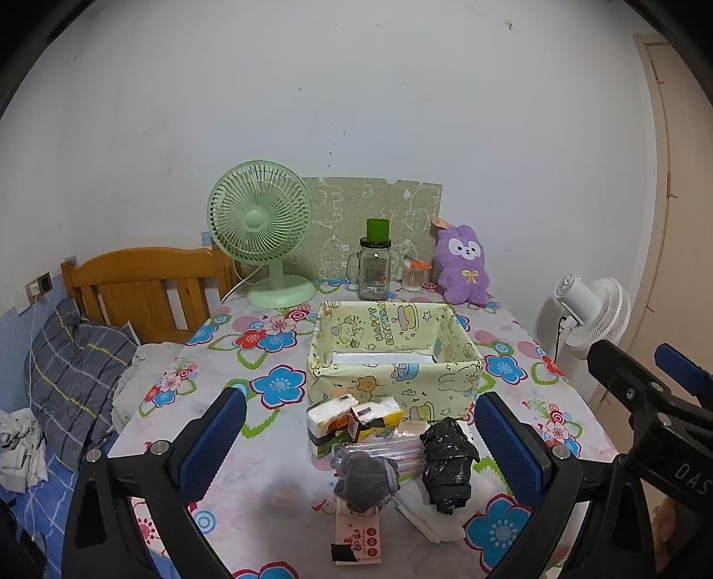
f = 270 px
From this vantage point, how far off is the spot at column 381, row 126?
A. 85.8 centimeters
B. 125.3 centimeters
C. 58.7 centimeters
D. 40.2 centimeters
C. 58.7 centimeters
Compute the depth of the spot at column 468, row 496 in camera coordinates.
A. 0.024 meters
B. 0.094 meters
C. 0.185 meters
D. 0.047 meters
C. 0.185 meters
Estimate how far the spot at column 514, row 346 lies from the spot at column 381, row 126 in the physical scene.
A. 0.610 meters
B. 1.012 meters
A. 0.610 meters
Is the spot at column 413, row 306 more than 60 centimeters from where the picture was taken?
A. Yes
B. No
B. No
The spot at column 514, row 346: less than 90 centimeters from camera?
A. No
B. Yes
B. Yes
